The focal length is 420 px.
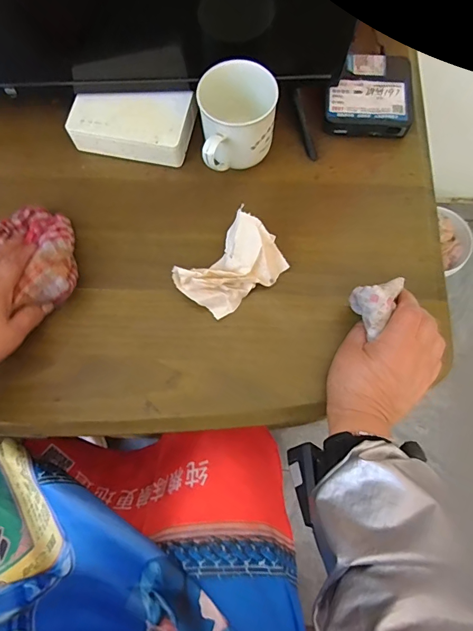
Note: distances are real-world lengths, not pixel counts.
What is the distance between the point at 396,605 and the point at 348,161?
426 millimetres

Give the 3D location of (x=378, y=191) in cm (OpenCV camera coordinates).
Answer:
(16.1, -14.1, 47.3)

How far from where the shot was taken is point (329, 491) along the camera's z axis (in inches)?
12.18

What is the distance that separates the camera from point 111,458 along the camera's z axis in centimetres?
57.4

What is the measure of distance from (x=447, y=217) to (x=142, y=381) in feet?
2.732

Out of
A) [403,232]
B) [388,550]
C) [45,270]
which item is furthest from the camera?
[403,232]

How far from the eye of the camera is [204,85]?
0.414m

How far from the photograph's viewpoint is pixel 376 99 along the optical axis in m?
0.477

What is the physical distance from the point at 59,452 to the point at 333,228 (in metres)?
0.446

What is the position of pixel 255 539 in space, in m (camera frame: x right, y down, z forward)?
(0.019, 0.224, 0.417)

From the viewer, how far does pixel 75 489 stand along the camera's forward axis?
447mm

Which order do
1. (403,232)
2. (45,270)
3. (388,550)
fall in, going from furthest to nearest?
(403,232), (45,270), (388,550)

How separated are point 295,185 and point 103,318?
26.1cm

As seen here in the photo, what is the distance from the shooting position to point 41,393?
40.9 centimetres

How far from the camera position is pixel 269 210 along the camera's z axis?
1.545 feet

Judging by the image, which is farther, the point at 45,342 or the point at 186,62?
the point at 186,62

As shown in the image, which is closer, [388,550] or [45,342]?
[388,550]

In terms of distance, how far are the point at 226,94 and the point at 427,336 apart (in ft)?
0.994

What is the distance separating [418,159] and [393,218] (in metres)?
0.088

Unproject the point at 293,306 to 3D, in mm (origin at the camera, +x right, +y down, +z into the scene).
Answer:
(60, -9, 435)

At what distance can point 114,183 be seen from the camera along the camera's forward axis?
48.2cm

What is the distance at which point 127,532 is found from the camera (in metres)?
0.419

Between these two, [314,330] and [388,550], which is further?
[314,330]
